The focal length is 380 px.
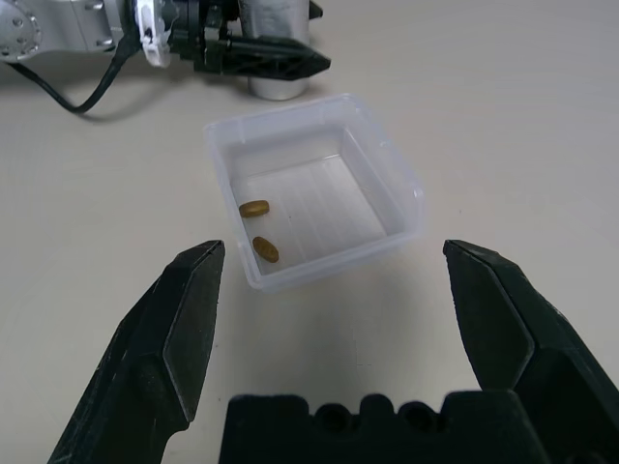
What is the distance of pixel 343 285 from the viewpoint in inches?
8.64

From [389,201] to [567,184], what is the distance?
0.451ft

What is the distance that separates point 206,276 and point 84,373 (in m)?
0.127

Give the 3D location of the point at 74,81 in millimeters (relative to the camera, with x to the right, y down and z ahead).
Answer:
(-208, -139, 346)

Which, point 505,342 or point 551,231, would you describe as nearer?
point 505,342

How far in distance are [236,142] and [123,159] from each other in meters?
0.097

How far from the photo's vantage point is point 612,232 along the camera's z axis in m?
0.243

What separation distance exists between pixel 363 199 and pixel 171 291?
18.3 centimetres

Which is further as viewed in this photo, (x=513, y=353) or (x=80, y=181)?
(x=80, y=181)

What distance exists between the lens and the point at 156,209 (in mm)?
255

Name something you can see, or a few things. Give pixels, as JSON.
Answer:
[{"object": "clear square box", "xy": [329, 255]}]

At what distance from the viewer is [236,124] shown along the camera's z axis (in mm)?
249

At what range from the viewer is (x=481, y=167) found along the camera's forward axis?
11.02 inches

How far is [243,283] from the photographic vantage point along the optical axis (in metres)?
0.220

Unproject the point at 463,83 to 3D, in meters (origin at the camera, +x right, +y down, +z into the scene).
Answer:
(0.150, -0.138, 0.350)

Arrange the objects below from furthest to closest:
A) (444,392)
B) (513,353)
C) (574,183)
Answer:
(574,183) → (444,392) → (513,353)

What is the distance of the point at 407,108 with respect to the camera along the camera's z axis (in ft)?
1.063

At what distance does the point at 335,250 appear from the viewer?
228 mm
